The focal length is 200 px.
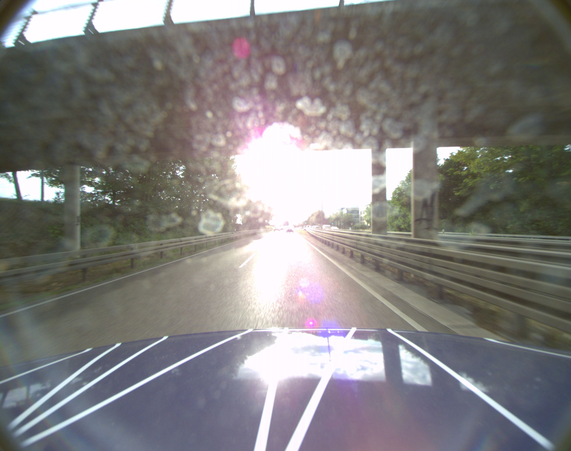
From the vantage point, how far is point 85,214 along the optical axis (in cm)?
1324

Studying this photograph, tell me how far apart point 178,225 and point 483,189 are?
96.0 feet

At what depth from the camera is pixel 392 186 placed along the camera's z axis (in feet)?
111

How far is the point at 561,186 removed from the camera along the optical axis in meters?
13.7

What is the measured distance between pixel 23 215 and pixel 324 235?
16.7 meters

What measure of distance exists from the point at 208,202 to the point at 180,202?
627 cm

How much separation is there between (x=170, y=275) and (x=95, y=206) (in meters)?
14.6

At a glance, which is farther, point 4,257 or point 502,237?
point 502,237

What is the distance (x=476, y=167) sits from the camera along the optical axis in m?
17.7

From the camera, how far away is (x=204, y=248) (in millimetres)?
16939

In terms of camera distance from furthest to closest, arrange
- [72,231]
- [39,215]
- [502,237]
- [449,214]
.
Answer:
[449,214], [502,237], [39,215], [72,231]

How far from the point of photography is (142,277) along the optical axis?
7060 millimetres

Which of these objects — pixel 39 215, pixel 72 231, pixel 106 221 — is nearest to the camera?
pixel 72 231

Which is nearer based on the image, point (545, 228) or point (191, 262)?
point (191, 262)

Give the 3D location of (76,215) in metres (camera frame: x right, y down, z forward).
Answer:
(-9.91, -0.57, 9.47)

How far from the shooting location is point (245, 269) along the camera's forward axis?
777 cm

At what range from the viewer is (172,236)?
1796 centimetres

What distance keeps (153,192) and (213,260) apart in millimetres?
12256

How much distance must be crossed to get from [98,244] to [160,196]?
7940mm

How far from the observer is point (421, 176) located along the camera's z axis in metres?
5.18

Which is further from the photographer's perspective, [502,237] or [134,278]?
[502,237]

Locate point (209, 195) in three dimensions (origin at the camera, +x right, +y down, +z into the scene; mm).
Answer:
(-10714, -4462, 27855)

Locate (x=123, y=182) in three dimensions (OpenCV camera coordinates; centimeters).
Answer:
(-1268, -350, 1561)
